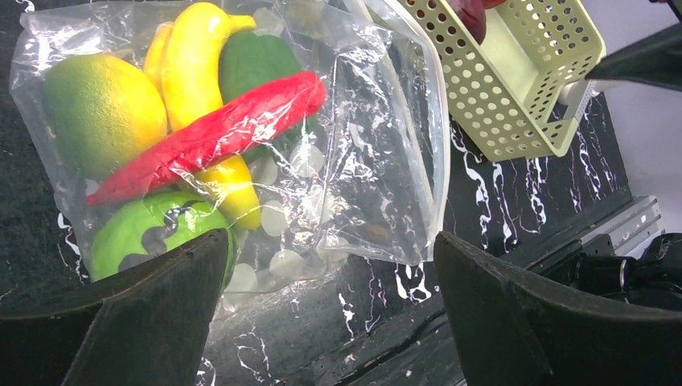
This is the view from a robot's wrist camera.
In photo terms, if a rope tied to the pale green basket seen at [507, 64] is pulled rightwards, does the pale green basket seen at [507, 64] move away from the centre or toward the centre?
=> away from the centre
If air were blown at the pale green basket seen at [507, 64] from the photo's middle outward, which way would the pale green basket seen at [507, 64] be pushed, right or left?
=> right
